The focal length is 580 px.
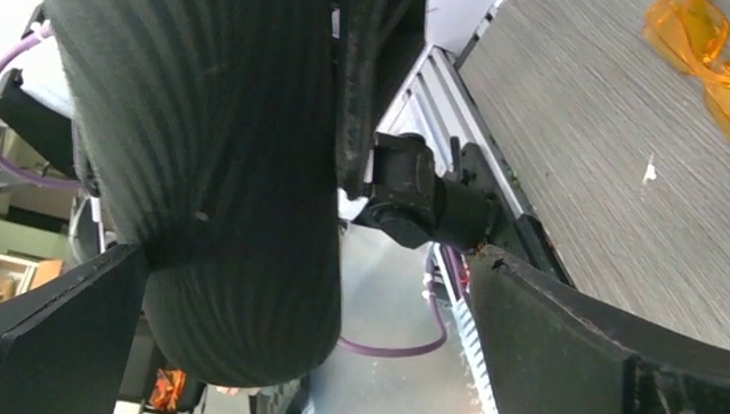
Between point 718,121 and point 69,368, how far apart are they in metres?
0.41

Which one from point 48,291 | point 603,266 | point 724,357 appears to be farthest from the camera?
point 603,266

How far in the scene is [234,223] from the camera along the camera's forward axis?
13.7 centimetres

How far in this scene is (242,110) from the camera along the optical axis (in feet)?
0.41

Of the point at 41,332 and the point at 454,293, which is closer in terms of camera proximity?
the point at 41,332

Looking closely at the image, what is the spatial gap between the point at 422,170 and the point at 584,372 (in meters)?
0.43

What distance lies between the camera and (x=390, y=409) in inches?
25.93

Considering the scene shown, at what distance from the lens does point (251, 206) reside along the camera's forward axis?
136 millimetres

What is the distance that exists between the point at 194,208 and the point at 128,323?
0.100 feet

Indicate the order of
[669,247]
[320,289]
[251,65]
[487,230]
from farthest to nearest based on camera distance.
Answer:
1. [487,230]
2. [669,247]
3. [320,289]
4. [251,65]

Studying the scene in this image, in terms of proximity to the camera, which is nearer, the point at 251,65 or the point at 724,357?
the point at 724,357

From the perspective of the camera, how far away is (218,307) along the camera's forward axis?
0.15m

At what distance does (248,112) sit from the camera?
4.91 inches

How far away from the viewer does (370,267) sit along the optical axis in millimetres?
795

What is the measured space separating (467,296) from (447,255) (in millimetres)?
49

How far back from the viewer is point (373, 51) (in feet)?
0.46

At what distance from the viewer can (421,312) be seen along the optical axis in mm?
652

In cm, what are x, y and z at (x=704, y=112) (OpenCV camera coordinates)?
(22.9, -6.5, 40.6)

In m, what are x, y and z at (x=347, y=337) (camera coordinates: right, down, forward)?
(-0.026, 0.180, 0.802)

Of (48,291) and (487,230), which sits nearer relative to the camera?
(48,291)

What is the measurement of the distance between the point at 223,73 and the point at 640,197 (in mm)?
392

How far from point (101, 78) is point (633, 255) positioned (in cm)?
40.2

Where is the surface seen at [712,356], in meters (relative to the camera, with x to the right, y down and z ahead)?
(0.044, 0.019, 0.077)
